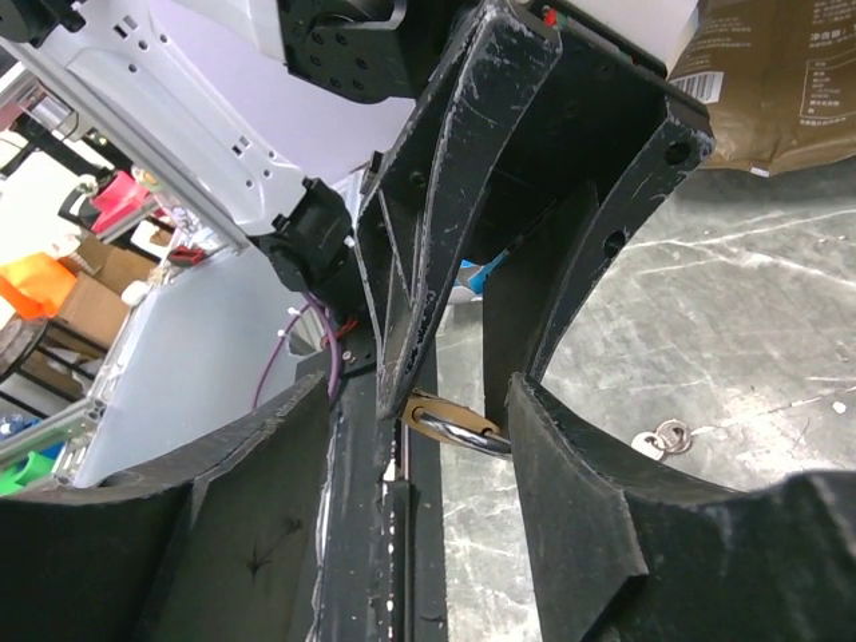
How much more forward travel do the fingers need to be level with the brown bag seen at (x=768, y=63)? 32.8 cm.
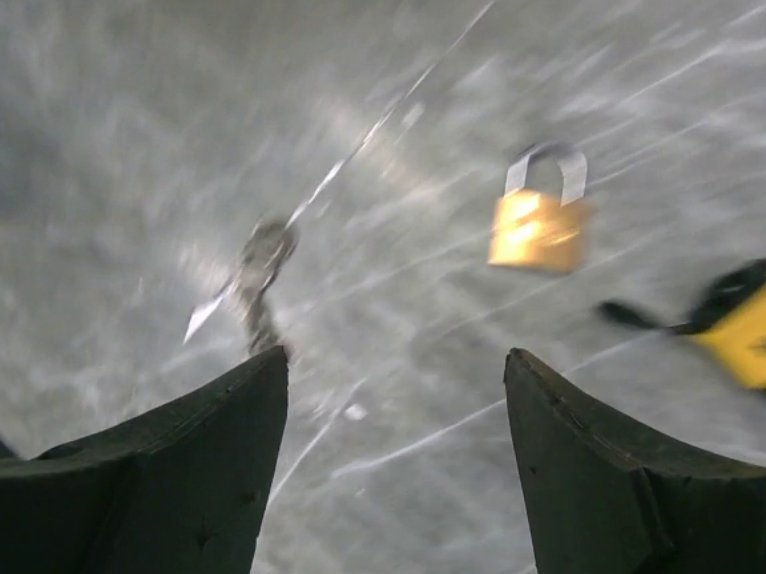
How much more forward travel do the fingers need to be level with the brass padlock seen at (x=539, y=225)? 9.1 cm.
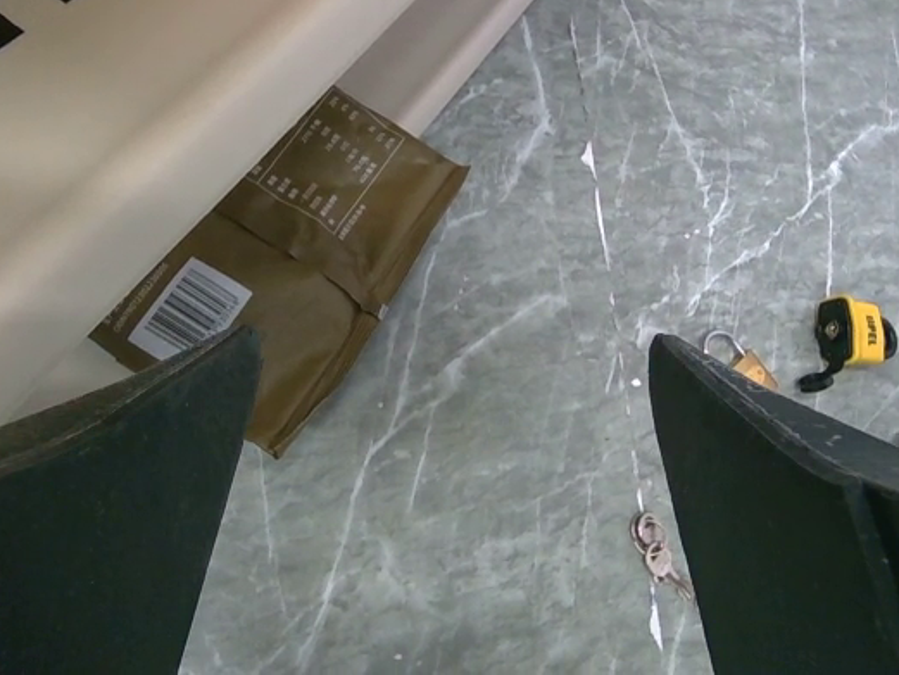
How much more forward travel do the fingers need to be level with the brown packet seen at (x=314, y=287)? 12.6 cm.
